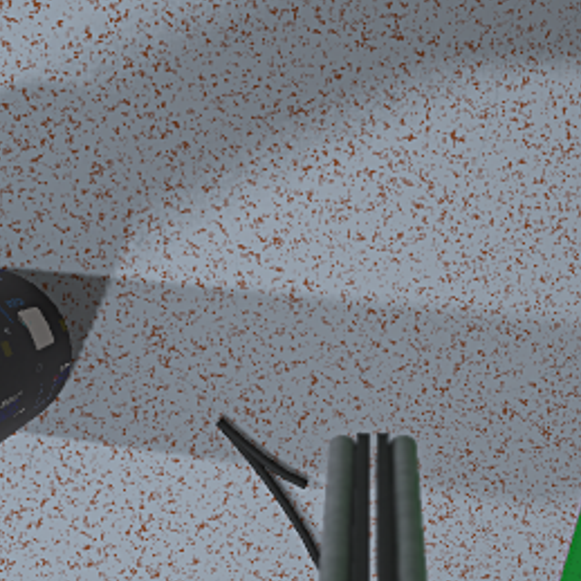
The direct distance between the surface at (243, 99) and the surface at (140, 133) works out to 1.7 inches.
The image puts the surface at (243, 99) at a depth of 11.0 inches.
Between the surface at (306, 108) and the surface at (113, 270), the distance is 4.0 inches.
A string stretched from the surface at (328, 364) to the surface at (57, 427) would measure 4.5 inches.
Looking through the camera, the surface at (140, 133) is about 11.0 inches away.
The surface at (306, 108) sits 11.0 inches from the camera.
